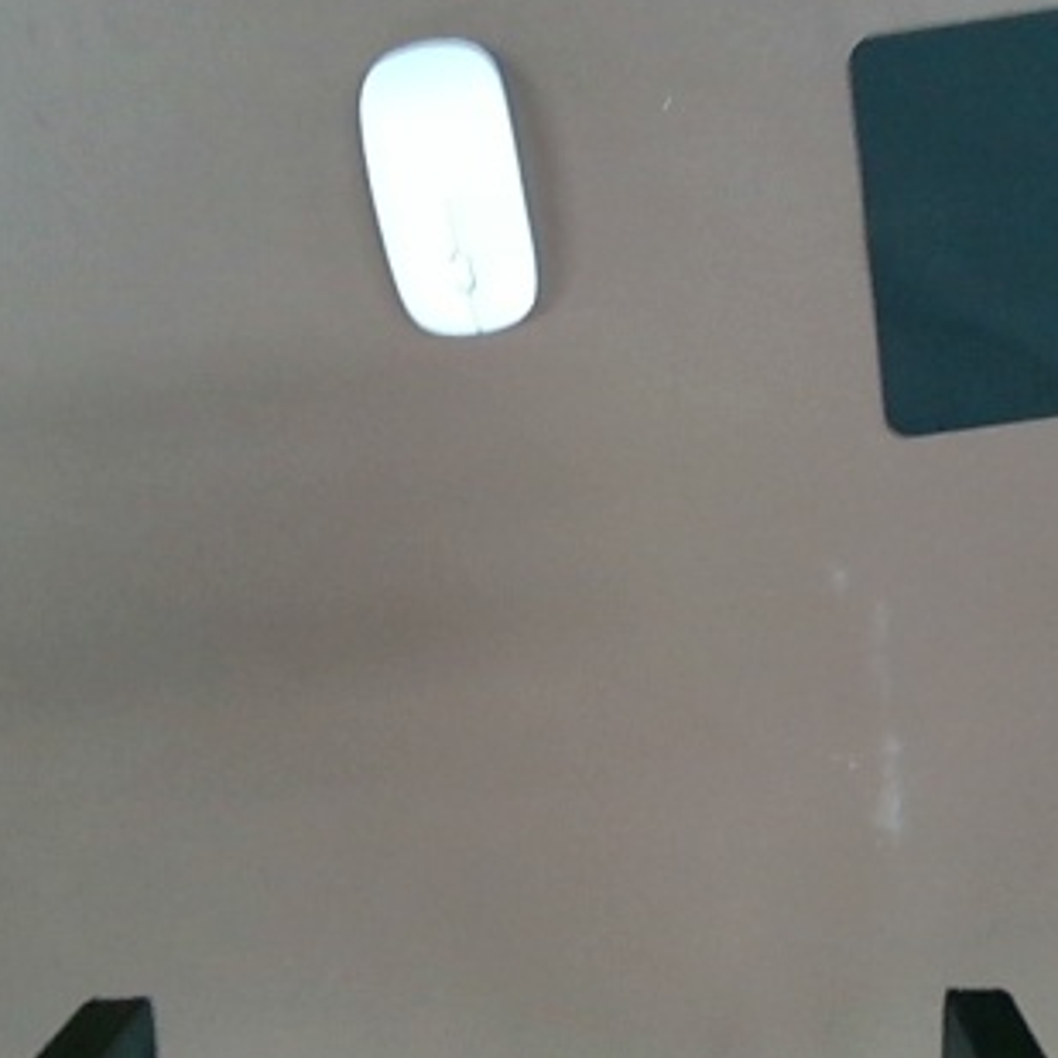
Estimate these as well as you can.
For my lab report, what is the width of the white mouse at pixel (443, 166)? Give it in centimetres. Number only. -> 6
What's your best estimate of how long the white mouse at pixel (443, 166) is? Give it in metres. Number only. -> 0.11
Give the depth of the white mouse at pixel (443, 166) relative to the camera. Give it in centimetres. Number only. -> 52
